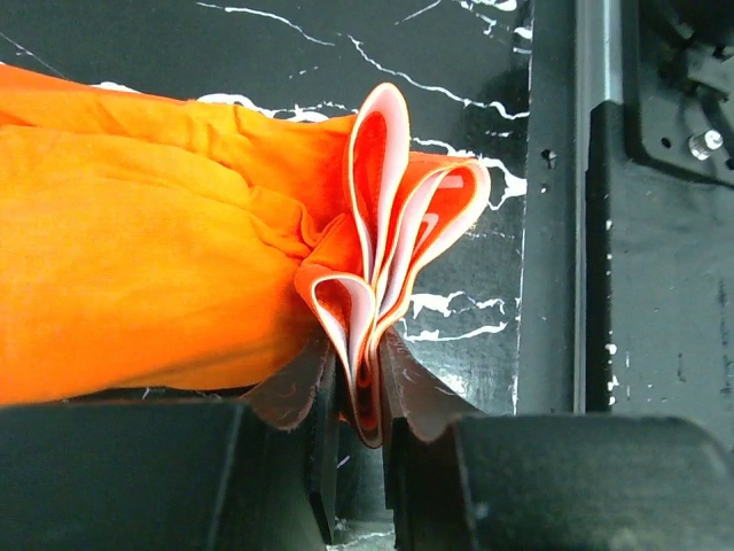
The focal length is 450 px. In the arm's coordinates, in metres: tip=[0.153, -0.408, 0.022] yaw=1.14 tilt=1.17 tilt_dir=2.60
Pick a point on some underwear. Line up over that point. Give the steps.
Underwear: pixel (149, 264)
Spot straight below the gripper: (362, 337)
Gap right in the picture ≈ -0.062 m
Gap up in the picture ≈ 0.011 m
Picture right, in the arm's axes = (cos(yaw), sin(yaw)) = (cos(1.14), sin(1.14)) = (0.418, 0.909)
Picture up, in the arm's axes = (-sin(yaw), cos(yaw)) = (-0.909, 0.418)
Move = gap right × picture right + gap up × picture up = -0.062 × (0.418, 0.909) + 0.011 × (-0.909, 0.418) = (-0.036, -0.052) m
New position = tip + move = (0.153, -0.408) + (-0.036, -0.052) = (0.117, -0.460) m
Distance to move = √((-0.036)² + (-0.052)²) = 0.063 m
Lined up already (within 0.02 m)? 0.063 ≥ 0.02, so no
